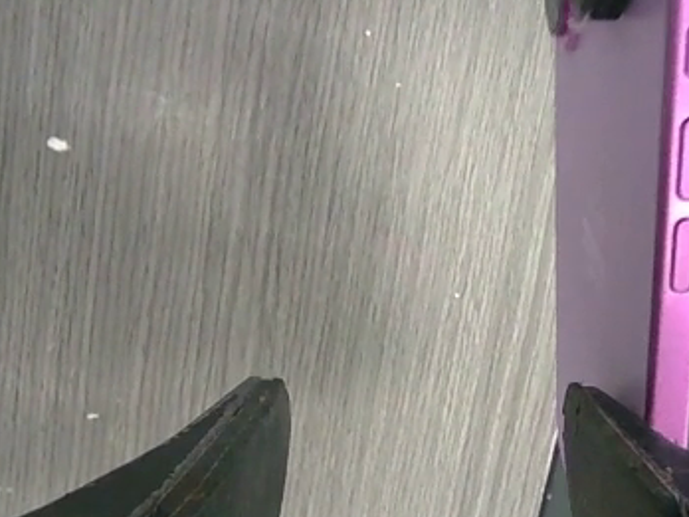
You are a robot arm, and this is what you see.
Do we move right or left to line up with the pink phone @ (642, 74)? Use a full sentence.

To center on the pink phone @ (642, 74), the arm must translate right.

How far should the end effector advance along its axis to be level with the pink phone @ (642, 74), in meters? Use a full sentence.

The remaining forward travel before the fingers are even with the pink phone @ (642, 74) is 0.010 m.

